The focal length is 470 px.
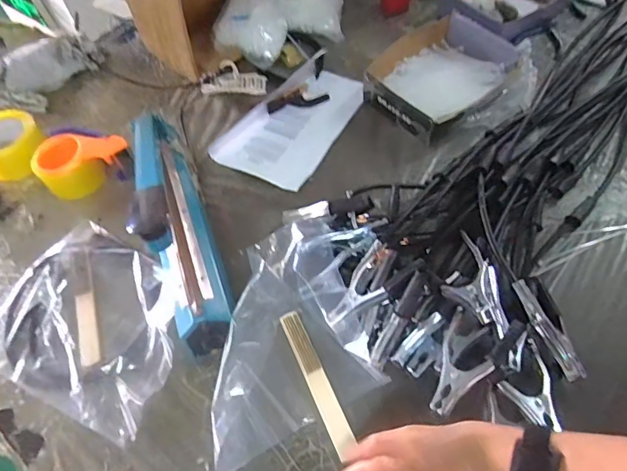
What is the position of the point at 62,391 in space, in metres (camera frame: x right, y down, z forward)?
(-0.322, 0.199, 0.608)

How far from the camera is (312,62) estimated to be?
0.922m

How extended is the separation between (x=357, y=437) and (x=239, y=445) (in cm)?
14.5

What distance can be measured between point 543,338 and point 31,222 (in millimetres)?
798

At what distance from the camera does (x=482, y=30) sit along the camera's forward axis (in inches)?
35.23

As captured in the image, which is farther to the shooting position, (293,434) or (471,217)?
(471,217)

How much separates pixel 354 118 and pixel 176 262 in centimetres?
42.0

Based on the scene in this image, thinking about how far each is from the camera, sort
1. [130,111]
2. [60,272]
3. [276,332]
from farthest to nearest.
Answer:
[130,111] > [60,272] > [276,332]

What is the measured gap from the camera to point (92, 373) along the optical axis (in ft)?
2.046

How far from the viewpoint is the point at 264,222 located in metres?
0.729

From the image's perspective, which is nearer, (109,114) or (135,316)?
(135,316)

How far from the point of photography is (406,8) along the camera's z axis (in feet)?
3.407

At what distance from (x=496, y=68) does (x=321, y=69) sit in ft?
1.101

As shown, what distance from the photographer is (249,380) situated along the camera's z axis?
613 millimetres

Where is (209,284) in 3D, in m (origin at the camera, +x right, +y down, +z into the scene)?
(-0.136, 0.064, 0.617)

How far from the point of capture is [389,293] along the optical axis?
58.1cm

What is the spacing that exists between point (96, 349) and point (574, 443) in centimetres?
57.5

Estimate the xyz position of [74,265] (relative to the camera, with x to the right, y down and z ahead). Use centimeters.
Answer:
(-36.0, 4.4, 71.3)

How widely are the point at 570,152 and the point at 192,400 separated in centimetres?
68.6

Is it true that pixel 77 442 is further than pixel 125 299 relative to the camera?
No

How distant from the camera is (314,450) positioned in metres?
0.568

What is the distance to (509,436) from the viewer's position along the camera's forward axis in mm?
404

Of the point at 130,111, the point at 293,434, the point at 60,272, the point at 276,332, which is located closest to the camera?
the point at 293,434
